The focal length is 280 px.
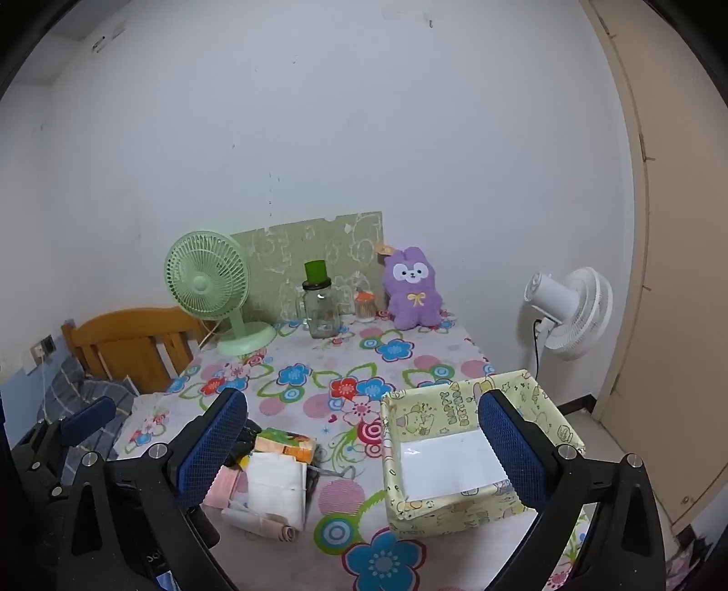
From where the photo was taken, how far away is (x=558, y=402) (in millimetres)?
1049

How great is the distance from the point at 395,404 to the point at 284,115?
0.75 meters

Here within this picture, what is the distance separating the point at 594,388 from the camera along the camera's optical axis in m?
1.03

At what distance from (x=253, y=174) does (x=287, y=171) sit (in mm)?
99

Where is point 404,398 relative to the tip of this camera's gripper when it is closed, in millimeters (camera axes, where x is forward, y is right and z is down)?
(191, 50, 67)

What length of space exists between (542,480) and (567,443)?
0.22m

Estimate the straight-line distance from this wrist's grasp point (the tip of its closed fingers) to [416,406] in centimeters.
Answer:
22.0

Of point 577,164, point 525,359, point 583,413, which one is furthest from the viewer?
point 583,413

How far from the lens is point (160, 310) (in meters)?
0.76

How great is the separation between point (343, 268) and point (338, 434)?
495 millimetres

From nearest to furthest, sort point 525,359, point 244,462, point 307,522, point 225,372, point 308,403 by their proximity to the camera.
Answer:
point 307,522 → point 244,462 → point 308,403 → point 225,372 → point 525,359

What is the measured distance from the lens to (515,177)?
0.69 metres

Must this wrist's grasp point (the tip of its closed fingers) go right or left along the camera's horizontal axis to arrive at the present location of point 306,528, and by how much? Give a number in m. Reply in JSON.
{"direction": "left", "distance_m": 0.065}

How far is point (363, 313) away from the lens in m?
0.75

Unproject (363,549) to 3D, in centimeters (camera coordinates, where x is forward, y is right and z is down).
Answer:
(21.8, 0.2, 25.2)

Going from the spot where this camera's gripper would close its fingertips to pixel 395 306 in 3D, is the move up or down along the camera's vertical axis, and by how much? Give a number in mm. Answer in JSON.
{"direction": "up", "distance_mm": 51}

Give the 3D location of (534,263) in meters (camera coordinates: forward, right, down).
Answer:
(0.787, 0.568, -0.159)

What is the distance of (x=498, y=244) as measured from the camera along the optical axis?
764 mm

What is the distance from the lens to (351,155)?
664mm

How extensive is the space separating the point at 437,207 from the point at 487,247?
198 mm

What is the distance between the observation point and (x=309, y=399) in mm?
479

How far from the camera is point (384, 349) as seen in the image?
2.009 ft

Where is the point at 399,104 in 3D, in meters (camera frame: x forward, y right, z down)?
(0.608, 0.103, -0.567)

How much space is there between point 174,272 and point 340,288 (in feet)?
1.49

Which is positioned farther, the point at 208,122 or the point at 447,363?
the point at 208,122

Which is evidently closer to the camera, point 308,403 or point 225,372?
point 308,403

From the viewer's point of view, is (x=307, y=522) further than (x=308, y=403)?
No
